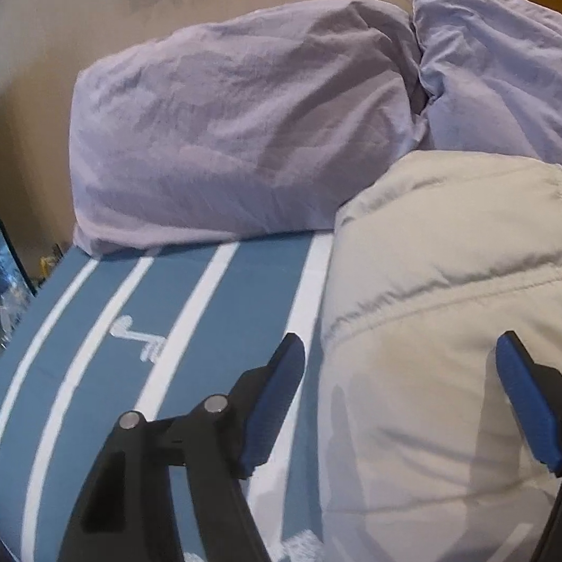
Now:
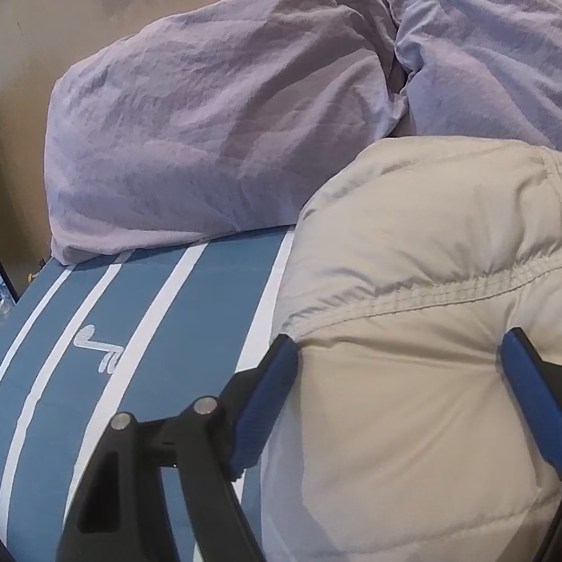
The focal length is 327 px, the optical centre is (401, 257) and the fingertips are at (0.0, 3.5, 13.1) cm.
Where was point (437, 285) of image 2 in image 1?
[455, 290]
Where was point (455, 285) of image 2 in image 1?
[471, 290]
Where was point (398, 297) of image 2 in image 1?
[420, 300]
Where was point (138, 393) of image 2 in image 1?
[184, 381]
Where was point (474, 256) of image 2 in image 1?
[490, 266]
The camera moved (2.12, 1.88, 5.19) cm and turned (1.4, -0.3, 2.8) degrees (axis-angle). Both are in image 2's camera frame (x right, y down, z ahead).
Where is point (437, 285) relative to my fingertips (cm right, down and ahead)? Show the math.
In image 1: (455, 290)
Lens distortion: too large to triangulate
Depth ≈ 12.8 cm
Right of the camera = (x - centre x) · depth / focal length = (437 - 401) · 12.8 / 327 = 1.4 cm
Down from the camera = (y - centre y) · depth / focal length = (285 - 257) · 12.8 / 327 = 1.1 cm
From the fingertips = (right, down, depth) - fingertips = (1.4, 1.1, 12.8) - (0.0, 3.5, 13.1) = (1.4, -2.4, -0.3) cm
Is that point where the fingertips would close? no
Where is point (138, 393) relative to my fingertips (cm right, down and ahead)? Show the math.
In image 1: (184, 381)
Lens distortion: too large to triangulate
Depth ≈ 18.4 cm
Right of the camera ≈ -21.5 cm
Down from the camera ≈ 11.1 cm
From the fingertips = (right, down, depth) - fingertips = (-21.5, 11.1, 18.4) - (0.0, 3.5, 13.1) = (-21.5, 7.6, 5.3) cm
Is that point where the fingertips would close? no
